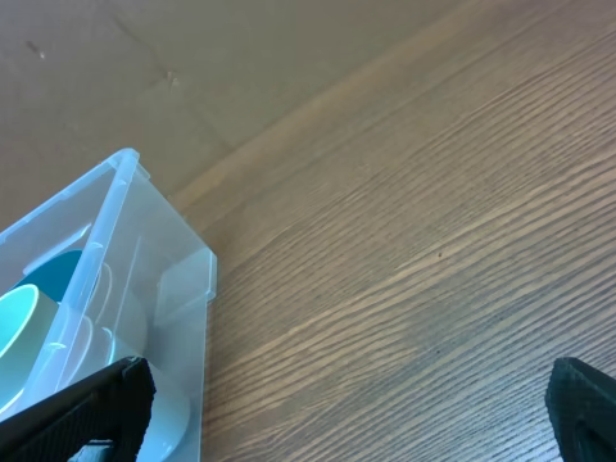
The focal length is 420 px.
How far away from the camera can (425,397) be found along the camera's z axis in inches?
9.05

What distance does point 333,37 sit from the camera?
0.57 m

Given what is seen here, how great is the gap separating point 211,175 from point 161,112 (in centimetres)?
10.7

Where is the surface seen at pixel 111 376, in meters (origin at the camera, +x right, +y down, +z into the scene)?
(-0.039, 0.029, 0.086)

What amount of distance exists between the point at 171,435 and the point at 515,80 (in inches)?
15.92

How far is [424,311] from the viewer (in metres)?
0.27

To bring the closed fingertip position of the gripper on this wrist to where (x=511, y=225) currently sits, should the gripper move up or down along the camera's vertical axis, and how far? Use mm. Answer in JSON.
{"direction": "up", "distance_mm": 38}

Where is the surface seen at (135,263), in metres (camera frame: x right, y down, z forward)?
(-0.129, 0.025, 0.326)

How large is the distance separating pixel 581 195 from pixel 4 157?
685 mm

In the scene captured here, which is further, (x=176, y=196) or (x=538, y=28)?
(x=176, y=196)

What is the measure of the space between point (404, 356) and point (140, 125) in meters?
0.51

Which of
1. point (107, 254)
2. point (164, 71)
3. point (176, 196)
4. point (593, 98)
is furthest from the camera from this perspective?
point (176, 196)

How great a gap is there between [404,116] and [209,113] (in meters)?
0.30

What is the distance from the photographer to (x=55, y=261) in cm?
44.0

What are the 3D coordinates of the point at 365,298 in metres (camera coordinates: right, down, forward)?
(0.042, 0.049, 0.302)

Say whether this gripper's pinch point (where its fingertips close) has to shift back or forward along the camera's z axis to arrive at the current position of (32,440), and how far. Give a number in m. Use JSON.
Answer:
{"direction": "back", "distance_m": 0.028}

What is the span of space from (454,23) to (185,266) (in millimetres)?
435

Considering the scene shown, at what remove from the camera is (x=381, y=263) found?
0.31 m

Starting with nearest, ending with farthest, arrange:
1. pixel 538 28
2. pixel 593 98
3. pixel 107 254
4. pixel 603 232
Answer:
pixel 603 232 < pixel 107 254 < pixel 593 98 < pixel 538 28

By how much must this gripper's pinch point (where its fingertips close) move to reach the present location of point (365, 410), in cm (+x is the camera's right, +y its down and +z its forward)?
(2.6, 7.2, 15.1)

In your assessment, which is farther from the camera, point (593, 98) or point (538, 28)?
point (538, 28)

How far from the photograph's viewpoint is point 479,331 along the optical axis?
0.776 ft

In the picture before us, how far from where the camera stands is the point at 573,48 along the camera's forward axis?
13.84 inches

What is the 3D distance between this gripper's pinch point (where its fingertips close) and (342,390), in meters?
0.18

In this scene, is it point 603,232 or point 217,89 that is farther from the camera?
point 217,89

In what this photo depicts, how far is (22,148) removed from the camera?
593mm

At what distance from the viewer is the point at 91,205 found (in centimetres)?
43.6
